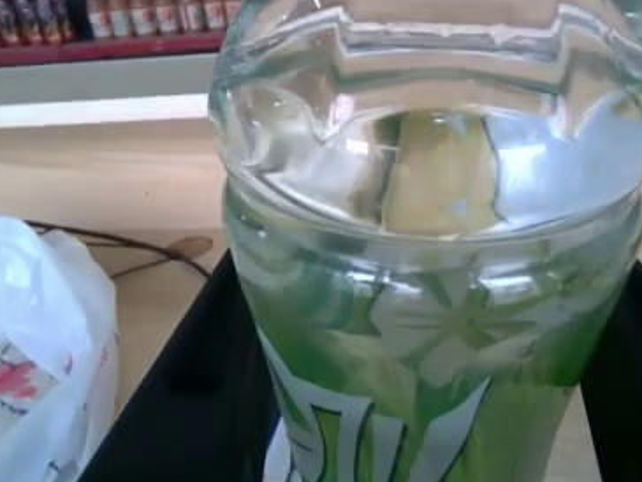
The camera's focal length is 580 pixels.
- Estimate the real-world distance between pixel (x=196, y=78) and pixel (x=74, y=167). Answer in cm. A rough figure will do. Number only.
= 23
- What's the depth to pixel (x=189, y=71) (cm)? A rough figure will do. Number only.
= 49
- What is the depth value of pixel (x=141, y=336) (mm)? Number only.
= 484
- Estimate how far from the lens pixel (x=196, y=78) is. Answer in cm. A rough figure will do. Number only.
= 47
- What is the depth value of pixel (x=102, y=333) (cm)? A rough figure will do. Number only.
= 41
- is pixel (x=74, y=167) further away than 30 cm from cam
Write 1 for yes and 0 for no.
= 1
